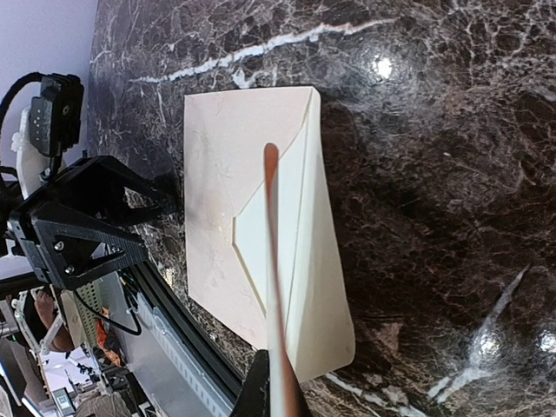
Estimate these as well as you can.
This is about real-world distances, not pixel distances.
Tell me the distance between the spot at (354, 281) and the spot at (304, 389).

8.9 centimeters.

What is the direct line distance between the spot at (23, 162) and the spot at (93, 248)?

8.4 centimeters.

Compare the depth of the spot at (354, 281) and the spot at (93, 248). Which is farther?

The spot at (93, 248).

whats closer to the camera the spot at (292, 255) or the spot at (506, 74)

The spot at (506, 74).

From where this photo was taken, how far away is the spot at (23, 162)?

15.9 centimeters.

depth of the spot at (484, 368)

8.2 centimeters.

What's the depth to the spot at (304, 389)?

15.9 centimeters.

